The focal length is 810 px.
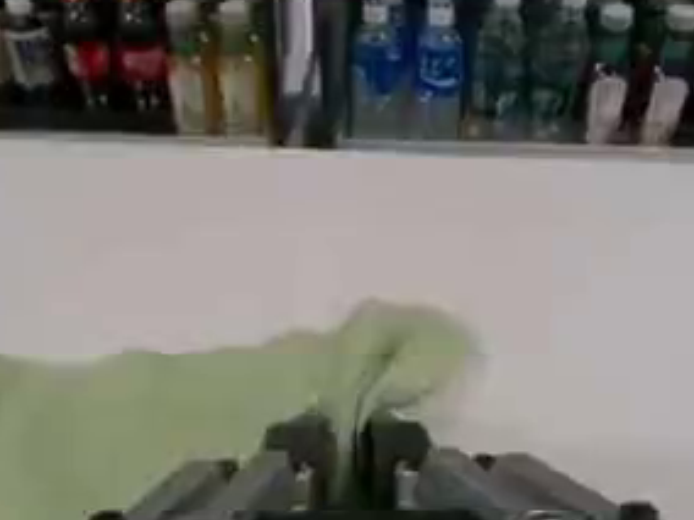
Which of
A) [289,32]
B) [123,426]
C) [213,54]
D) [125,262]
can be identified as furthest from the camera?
[213,54]

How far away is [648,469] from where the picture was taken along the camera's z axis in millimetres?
223

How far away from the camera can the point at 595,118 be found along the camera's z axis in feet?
3.560

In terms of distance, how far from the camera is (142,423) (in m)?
0.231

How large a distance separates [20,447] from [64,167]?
0.152m

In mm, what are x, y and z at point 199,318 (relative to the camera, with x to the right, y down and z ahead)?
(-50, 20, 270)

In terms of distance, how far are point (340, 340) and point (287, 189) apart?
0.295 ft

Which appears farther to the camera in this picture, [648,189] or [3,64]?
[3,64]

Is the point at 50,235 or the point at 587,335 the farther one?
the point at 50,235

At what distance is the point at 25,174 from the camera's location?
1.117 ft

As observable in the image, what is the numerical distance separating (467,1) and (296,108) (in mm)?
285

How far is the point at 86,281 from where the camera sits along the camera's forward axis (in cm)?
28.5

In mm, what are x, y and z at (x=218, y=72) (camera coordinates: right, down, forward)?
(-175, -255, 1099)

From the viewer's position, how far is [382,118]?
1103 mm

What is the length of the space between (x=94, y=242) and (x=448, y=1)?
2.823 ft

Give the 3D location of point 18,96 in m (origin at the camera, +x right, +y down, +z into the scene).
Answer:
(-0.470, -0.233, 1.143)

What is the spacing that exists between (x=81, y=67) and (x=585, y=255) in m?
0.952

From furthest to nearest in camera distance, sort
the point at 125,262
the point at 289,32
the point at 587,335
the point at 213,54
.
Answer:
the point at 213,54 > the point at 289,32 > the point at 125,262 > the point at 587,335

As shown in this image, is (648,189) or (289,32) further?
(289,32)

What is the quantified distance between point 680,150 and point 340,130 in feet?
1.486

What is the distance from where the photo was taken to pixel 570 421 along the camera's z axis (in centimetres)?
23.6

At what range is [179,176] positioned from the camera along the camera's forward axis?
1.109 feet

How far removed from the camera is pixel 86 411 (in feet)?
0.779
